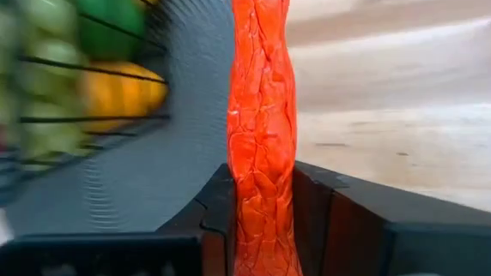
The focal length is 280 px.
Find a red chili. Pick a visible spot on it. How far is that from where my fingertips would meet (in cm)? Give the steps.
Where the fingertips would meet: at (259, 173), depth ~ 10.9 cm
Red chili: at (262, 100), depth ~ 8.6 cm
Forward = object depth - fingertip depth = 8.6 - 10.9 = -2.3 cm
Right of the fingertips ~ -0.1 cm
Down from the fingertips ~ -2.6 cm
Total distance = sqrt(forward**2 + right**2 + down**2) = sqrt((-2.3)**2 + (-0.1)**2 + (-2.6)**2) = 3.5 cm
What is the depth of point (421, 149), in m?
0.16
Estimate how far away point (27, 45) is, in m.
0.13
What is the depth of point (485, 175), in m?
0.15
